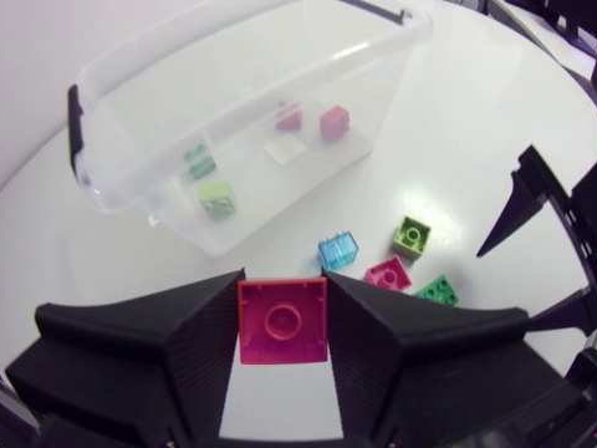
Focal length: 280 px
What distance separates the surface at 90,208 from the camera? I need it in centimeters. Just the number. -> 31.8
I want to know how far the surface at 343,128 is from the camera. I need it in centimeters. Just the number. -> 23.6
How far back from the lens is the surface at 254,326? I need it in centimeters. Just the number. -> 9.5
Need depth of the surface at 367,56 from the camera. I need it in centimeters. Just the number. -> 15.0
Depth to the surface at 215,51, please. I need it in centimeters. Just the number. -> 24.9
Please verify whether the lens is less than 40 centimeters from the surface at 199,256. -> Yes.
